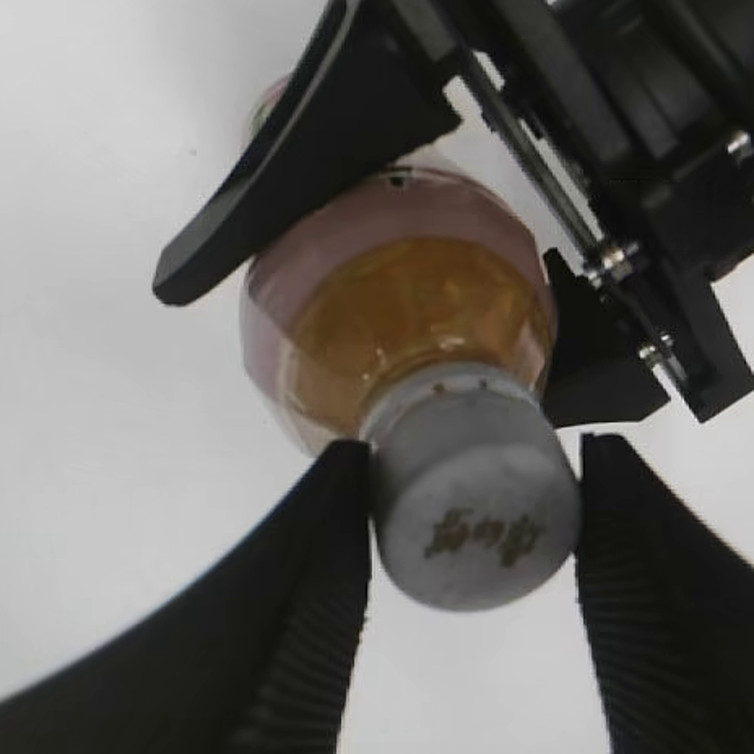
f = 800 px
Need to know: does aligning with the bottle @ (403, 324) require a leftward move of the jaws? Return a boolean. True
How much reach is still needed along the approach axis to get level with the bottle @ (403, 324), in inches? About 0.8 inches.
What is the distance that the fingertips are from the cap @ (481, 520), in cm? Distance is 1.5 centimeters.
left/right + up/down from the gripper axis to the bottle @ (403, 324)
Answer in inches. You'd move 0.5 inches left and 0.8 inches up.
